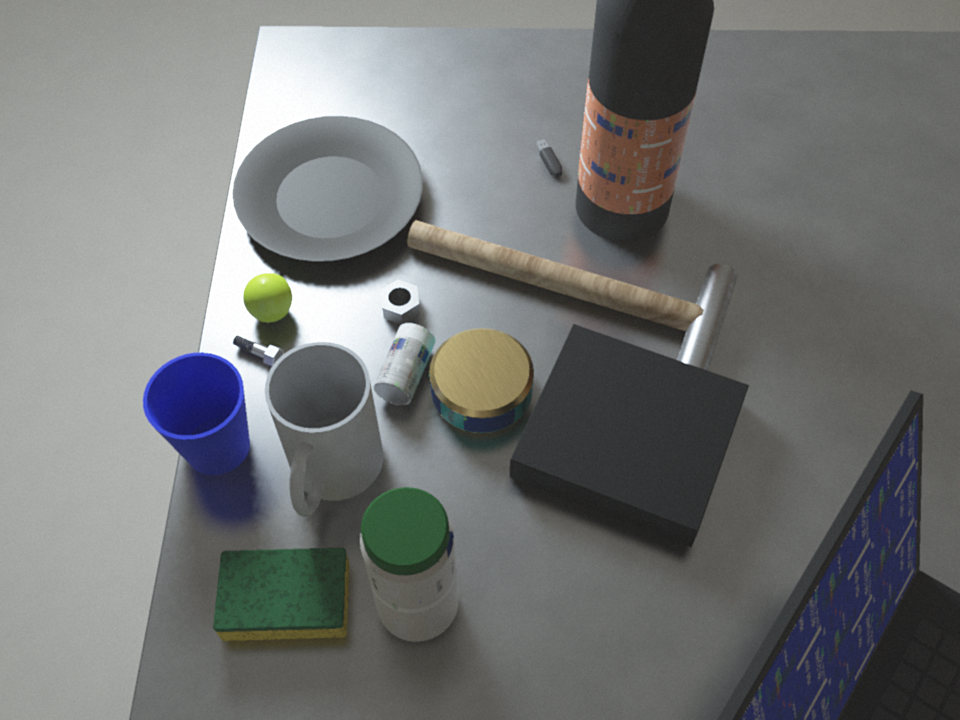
What's the depth to the bolt at x=258, y=349?
approx. 35.5 in
Guess how far the nut at x=398, y=293 is from the lens.
approx. 36.9 in
Can you see whether the hammer at x=596, y=287 or the spot at x=33, y=571 is farther from the camera?
the spot at x=33, y=571
Quick one: depth of the spot at x=326, y=574?
approx. 30.7 in
Distance of the plate at x=327, y=188 from the lens?
approx. 39.6 in
Estimate the true distance between the hammer at x=596, y=287 and the plate at x=327, y=188.
approx. 10.9 in
How much distance separates the camera from the spot at x=679, y=489?
approx. 31.8 in
